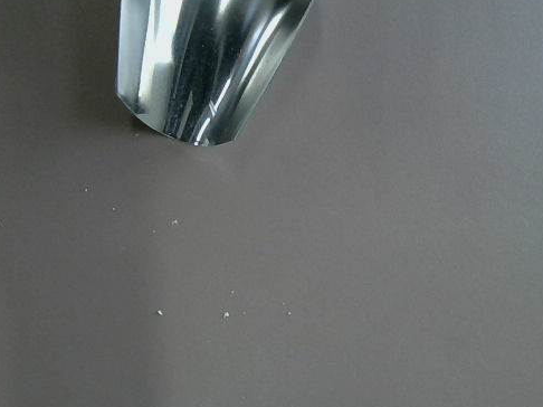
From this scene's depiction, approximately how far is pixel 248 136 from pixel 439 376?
184 mm

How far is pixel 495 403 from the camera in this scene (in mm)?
313

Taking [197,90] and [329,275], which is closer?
[197,90]

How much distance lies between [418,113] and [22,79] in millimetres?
223

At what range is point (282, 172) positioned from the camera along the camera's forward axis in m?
0.297

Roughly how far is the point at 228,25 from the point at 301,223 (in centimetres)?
11.5

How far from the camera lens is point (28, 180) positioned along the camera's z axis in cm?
29.4

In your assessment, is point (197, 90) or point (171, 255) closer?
point (197, 90)

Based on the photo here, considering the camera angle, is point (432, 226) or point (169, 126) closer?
point (169, 126)

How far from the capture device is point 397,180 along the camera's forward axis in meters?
0.300

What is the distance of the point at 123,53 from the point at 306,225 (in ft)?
0.444

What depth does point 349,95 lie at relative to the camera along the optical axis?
29.4 cm

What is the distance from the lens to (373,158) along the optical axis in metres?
0.298

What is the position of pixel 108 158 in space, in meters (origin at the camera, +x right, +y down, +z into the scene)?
(-0.092, -0.026, 0.294)

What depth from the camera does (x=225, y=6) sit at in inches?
10.45

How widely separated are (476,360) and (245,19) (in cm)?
23.8

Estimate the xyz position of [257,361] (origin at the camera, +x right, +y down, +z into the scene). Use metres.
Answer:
(-0.008, 0.094, 0.306)

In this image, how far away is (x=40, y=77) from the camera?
0.289 meters

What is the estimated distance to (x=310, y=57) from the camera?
292mm

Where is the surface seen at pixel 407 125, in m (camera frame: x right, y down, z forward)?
(0.078, -0.045, 0.297)

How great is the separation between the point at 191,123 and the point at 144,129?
3.1cm
